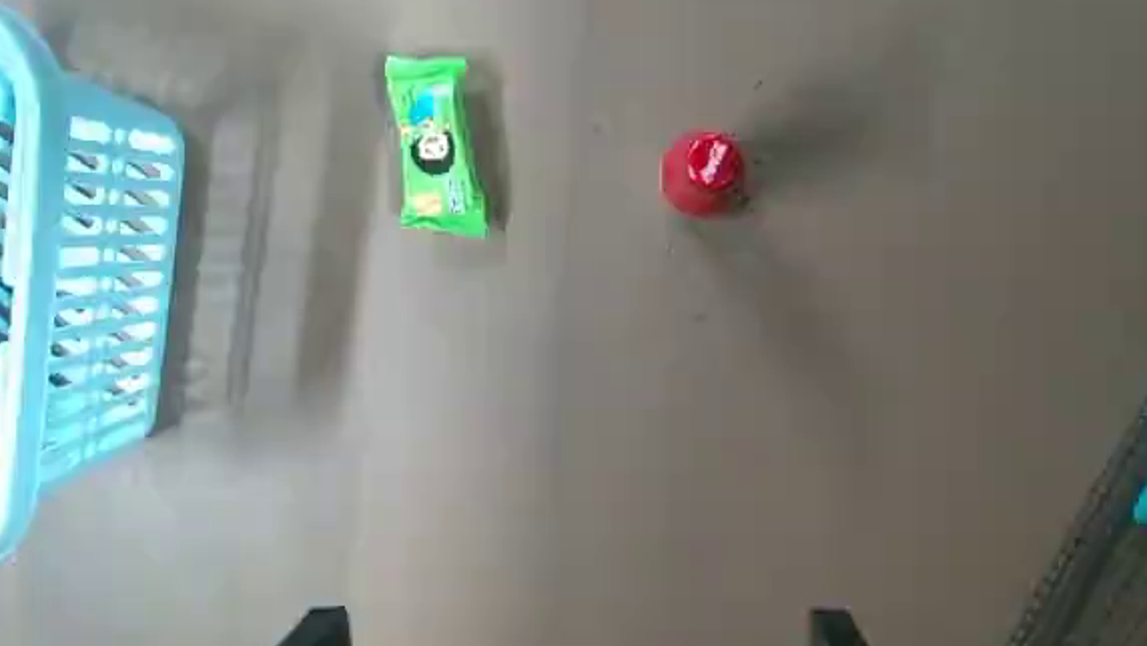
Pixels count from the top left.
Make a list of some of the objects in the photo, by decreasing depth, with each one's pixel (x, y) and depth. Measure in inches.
green snack packet: [442, 189]; 21.0 in
red bottle: [702, 171]; 16.7 in

